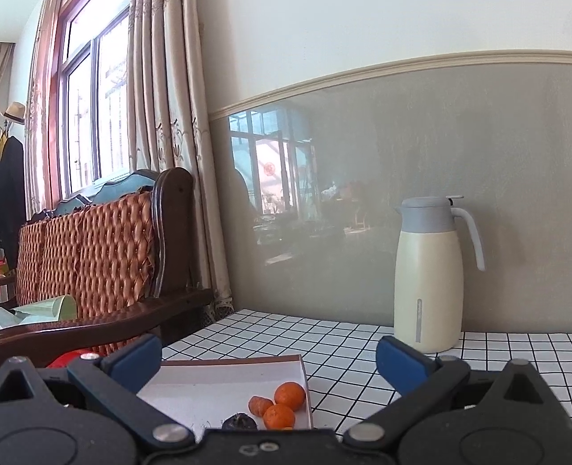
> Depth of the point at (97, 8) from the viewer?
~1.485 m.
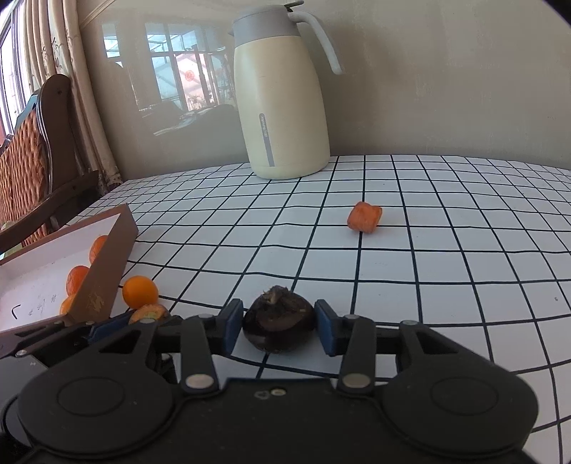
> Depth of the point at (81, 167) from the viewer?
~0.600 m.
